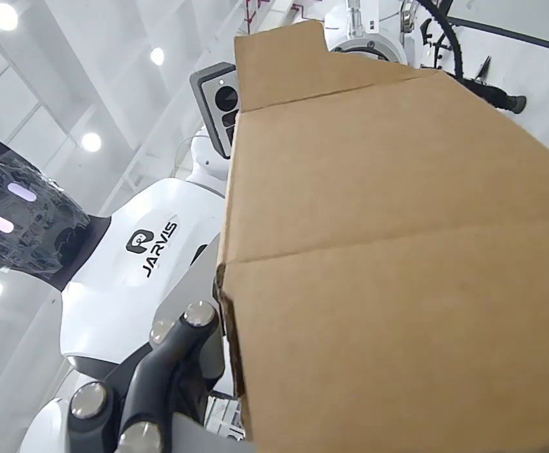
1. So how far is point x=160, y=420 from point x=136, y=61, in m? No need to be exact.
5.48 m
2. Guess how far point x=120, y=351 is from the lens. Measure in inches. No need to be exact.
13 in
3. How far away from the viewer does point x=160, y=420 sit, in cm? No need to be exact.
6 cm
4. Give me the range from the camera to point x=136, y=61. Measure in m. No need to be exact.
4.54 m
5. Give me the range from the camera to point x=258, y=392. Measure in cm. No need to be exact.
6 cm
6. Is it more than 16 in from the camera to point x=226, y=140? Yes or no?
no
